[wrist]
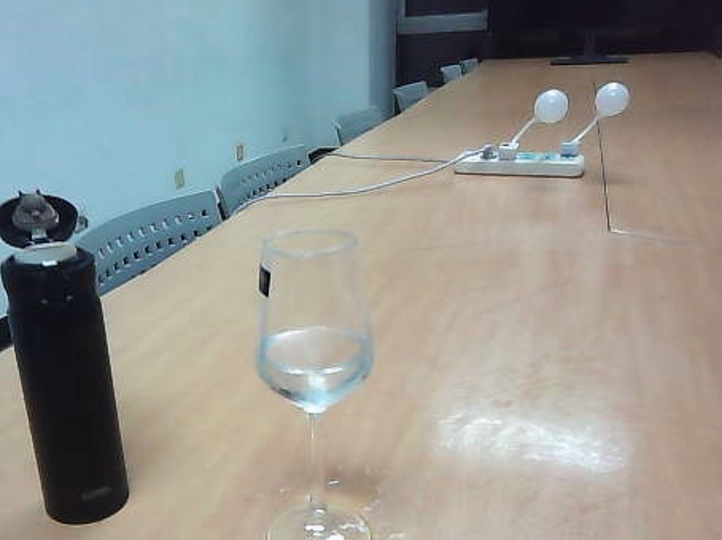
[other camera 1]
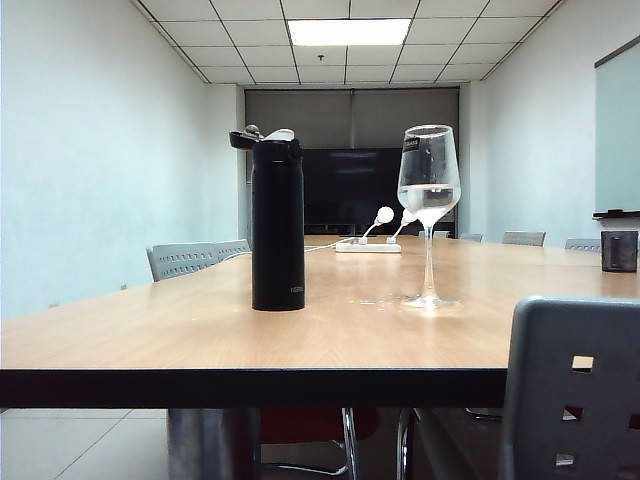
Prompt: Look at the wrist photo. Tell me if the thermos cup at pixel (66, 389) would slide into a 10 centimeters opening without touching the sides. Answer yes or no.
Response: Yes.

